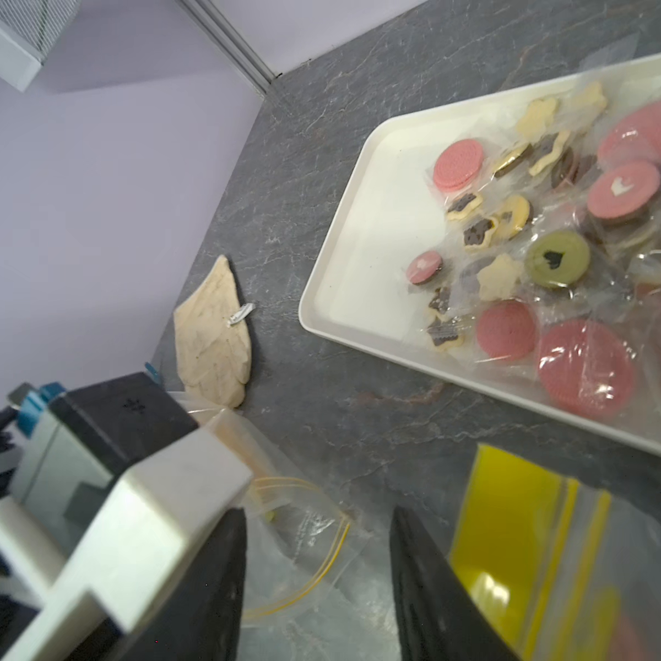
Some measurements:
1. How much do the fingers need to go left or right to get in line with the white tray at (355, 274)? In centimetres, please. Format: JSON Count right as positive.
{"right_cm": 3.8}
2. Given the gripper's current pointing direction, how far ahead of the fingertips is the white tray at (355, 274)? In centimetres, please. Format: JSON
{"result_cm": 28.5}
